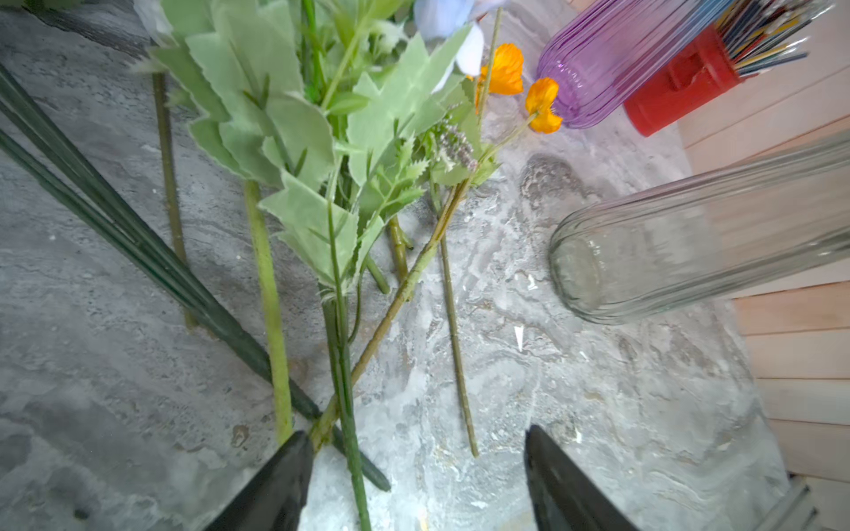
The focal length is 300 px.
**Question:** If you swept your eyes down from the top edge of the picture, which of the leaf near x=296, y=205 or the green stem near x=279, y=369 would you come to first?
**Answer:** the leaf

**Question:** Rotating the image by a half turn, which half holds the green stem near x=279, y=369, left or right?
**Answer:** right

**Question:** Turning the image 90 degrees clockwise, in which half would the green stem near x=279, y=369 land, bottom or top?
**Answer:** top

